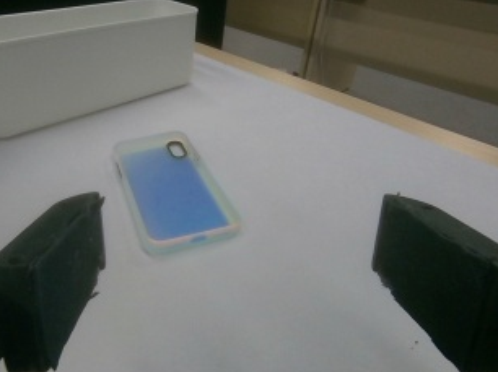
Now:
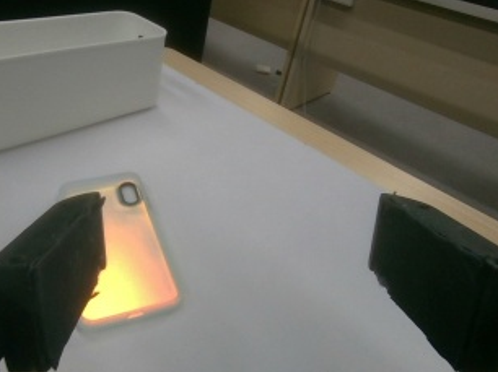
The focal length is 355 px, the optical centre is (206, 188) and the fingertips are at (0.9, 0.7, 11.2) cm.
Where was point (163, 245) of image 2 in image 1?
[214, 186]
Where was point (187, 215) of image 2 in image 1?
[234, 164]
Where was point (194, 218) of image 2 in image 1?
[240, 166]
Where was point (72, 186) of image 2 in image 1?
[124, 145]
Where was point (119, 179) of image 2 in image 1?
[166, 138]
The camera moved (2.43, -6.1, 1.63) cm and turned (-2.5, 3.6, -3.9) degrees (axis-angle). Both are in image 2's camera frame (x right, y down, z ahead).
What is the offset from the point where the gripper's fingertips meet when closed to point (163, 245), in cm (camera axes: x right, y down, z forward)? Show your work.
Same point in image 1: (214, 186)
Lens distortion: small
Without the rotation = (214, 186) rotated by (2.5, -3.6, 3.9) degrees = (192, 170)
Shift in y = 170 - 245 = -75 px
Pixels from centre = 170 - 188 = -18 px
Depth = (focal length · move down - pixels from centre · move ahead) / shift = (355 · (-6.1) - (-18) · 1.63) / (-75) = (-2165.5 - (-29.34)) / (-75) = -2136.16 / (-75) = 28.5 cm
Right of the camera = (x - centre x) · depth / focal length = (163 - 206) · 28.5 / 355 = -3.5 cm
Down from the camera = (y - centre y) · depth / focal length = (245 - 188) · 28.5 / 355 = 4.6 cm
From the fingertips = (right, down, depth) - fingertips = (-3.5, 4.6, 28.5) - (0.9, 0.7, 11.2) = (-4.4, 3.9, 17.3) cm
Between the fingers? no
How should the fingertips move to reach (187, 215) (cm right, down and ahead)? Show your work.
Same point in image 1: (234, 164)
Lens distortion: small
Without the rotation = (234, 164) rotated by (2.5, -3.6, 3.9) degrees = (214, 150)
Shift in y = 150 - 215 = -65 px
Pixels from centre = 150 - 188 = -38 px
Depth = (focal length · move down - pixels from centre · move ahead) / shift = (355 · (-6.1) - (-38) · 1.63) / (-65) = (-2165.5 - (-61.94)) / (-65) = -2103.56 / (-65) = 32.4 cm
Right of the camera = (x - centre x) · depth / focal length = (187 - 206) · 32.4 / 355 = -1.7 cm
Down from the camera = (y - centre y) · depth / focal length = (215 - 188) · 32.4 / 355 = 2.5 cm
From the fingertips = (right, down, depth) - fingertips = (-1.7, 2.5, 32.4) - (0.9, 0.7, 11.2) = (-2.6, 1.8, 21.2) cm
Between the fingers? no
